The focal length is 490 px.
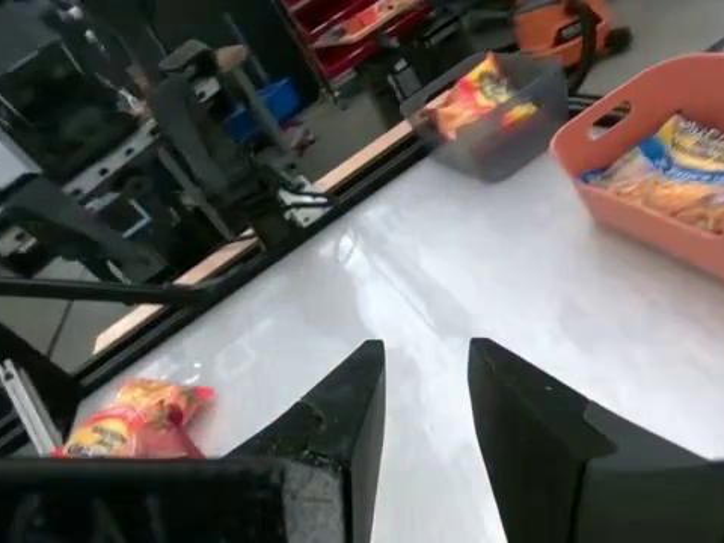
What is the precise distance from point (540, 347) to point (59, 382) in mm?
609

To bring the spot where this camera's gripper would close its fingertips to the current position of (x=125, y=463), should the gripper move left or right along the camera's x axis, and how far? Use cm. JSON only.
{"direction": "left", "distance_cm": 3.1}

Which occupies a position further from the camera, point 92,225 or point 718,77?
point 718,77

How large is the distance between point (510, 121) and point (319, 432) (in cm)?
50.7

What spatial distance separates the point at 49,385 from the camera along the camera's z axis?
63.4cm

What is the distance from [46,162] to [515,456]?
327 millimetres

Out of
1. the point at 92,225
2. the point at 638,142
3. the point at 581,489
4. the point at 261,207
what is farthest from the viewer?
the point at 261,207

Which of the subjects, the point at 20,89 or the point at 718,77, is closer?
the point at 20,89

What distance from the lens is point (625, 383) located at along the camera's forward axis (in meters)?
0.29

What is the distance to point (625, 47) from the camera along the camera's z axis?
246.7 centimetres

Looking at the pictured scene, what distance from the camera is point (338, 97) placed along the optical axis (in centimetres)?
409.8

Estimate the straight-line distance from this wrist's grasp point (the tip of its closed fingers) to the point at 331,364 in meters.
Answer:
0.35

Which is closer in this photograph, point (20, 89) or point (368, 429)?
point (368, 429)

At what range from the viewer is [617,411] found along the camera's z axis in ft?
0.93

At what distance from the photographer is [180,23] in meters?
3.80

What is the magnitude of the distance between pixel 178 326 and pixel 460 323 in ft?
1.38

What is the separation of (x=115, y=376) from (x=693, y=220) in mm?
673

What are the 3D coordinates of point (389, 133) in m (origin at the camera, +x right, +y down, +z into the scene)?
(0.047, -0.226, 0.802)

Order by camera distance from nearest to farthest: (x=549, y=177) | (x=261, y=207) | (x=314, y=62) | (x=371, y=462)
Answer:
(x=371, y=462) → (x=549, y=177) → (x=261, y=207) → (x=314, y=62)

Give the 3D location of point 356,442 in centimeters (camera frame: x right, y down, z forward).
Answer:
(-0.1, 2.2, 6.4)

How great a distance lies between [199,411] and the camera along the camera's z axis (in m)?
0.50

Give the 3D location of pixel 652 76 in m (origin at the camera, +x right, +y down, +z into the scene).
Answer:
(0.241, -0.162, 0.395)

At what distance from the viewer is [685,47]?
2.19m

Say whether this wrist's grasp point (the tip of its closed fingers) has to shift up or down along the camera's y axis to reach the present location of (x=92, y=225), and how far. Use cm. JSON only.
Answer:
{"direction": "up", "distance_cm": 4.6}

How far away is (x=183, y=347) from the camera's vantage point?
0.63 m

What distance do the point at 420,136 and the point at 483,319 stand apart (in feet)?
1.12

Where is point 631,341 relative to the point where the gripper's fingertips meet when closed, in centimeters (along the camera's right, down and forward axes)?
(16.3, 2.7, 20.4)
